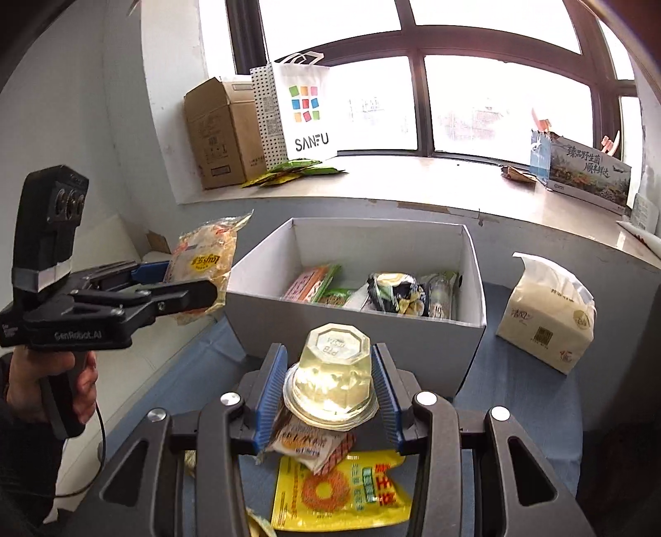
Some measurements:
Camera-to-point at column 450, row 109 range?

It's 65.6 cm away.

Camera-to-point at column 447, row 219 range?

It's 37.8 cm away.

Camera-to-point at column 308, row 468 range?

It's 19.8 cm away.

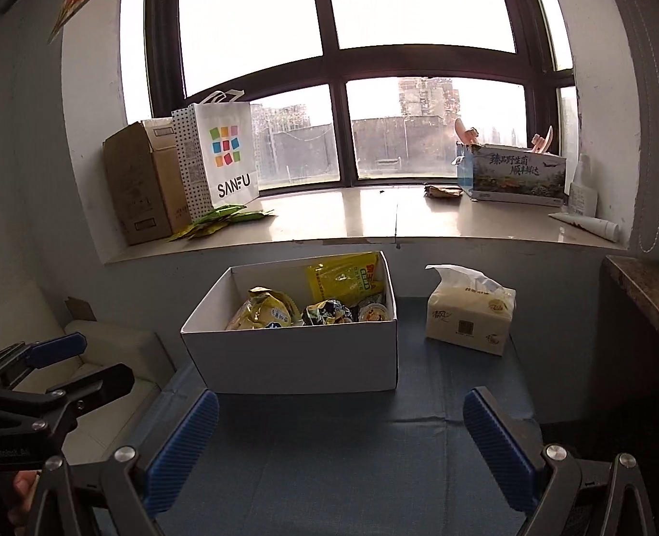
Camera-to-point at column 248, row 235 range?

It's 67.9 cm away.

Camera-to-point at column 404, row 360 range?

It's 42.5 cm away.

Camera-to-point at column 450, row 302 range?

It's 41.7 cm away.

